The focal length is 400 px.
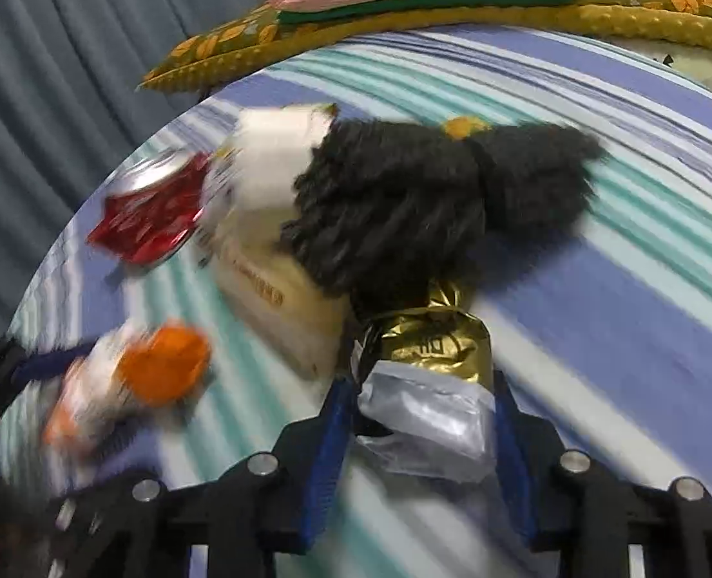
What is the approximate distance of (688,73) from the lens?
10.09 inches

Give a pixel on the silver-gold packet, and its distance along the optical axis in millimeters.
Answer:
[433,403], 97 millimeters

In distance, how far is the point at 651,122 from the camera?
0.589 ft

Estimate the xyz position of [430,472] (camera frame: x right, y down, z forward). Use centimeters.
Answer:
(1.9, 5.1, 10.0)

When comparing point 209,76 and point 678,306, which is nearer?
point 678,306

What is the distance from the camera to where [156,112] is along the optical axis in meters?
1.251

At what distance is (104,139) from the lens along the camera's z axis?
111.0 centimetres

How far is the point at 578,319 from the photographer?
0.431ft

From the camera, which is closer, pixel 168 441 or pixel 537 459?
pixel 537 459

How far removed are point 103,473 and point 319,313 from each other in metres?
0.148

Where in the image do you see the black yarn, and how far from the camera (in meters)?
[414,204], 0.117 meters

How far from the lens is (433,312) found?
119 millimetres

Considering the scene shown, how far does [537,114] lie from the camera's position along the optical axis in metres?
0.210

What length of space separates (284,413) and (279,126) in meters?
0.119

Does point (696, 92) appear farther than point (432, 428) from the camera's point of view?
Yes

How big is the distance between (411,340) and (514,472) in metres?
0.049

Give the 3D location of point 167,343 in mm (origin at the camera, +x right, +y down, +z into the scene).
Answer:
(-78, 22, 148)

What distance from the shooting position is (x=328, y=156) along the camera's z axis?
0.116m

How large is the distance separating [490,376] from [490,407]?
0.011 metres
